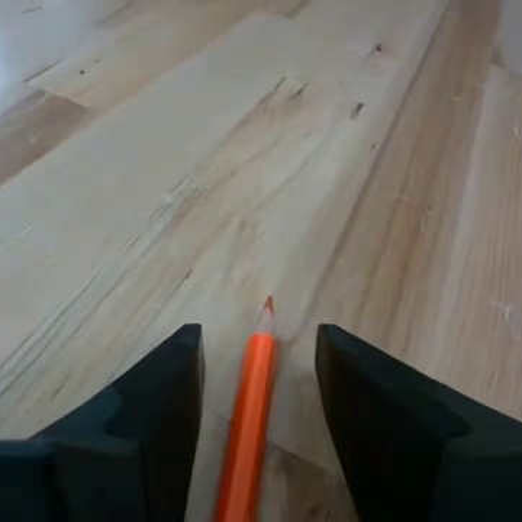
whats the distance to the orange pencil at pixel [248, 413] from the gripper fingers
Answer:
~1.6 cm
